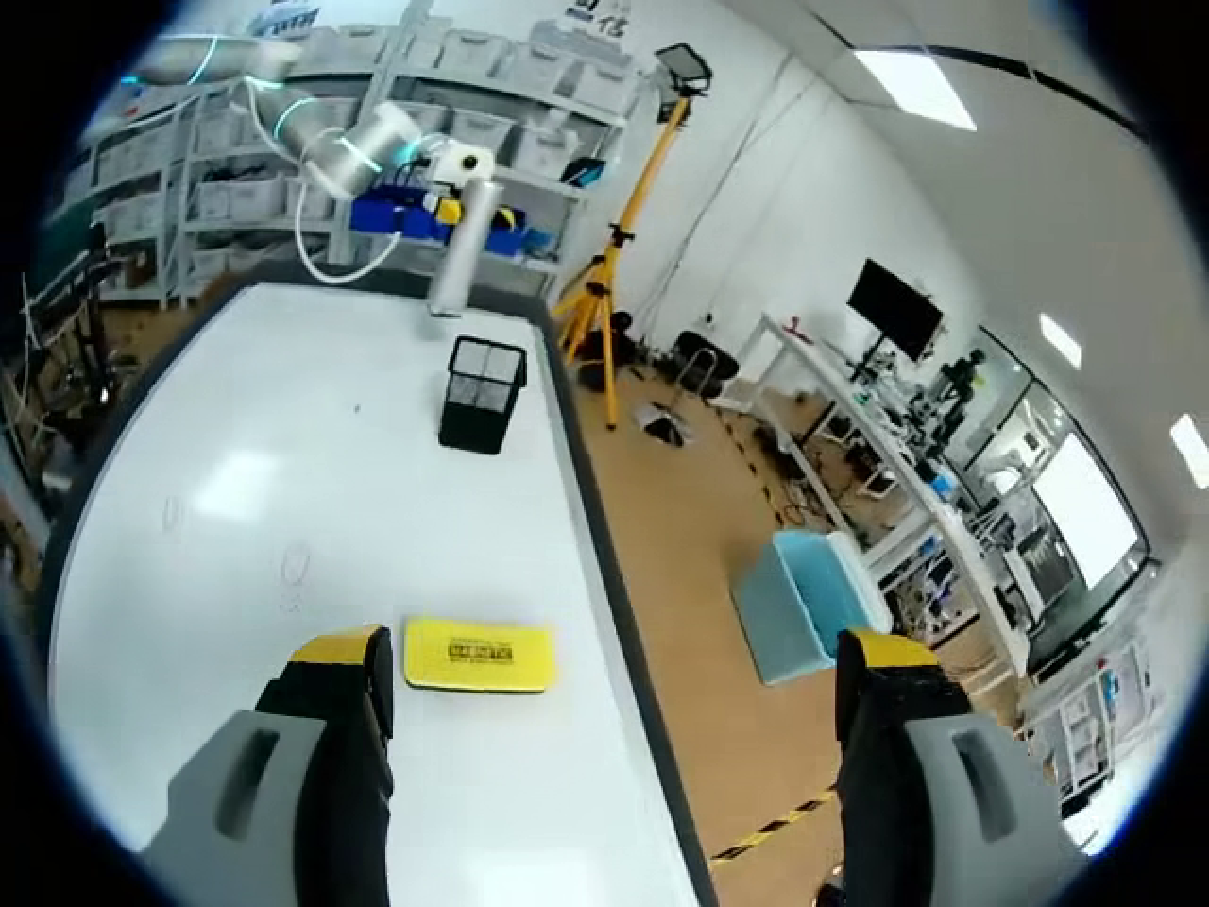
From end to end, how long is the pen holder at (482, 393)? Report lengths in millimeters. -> I'd say 118 mm.
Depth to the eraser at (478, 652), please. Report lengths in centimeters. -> Roughly 24.4 cm from the viewpoint.
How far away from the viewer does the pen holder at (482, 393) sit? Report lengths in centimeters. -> Looks like 36.8 cm.
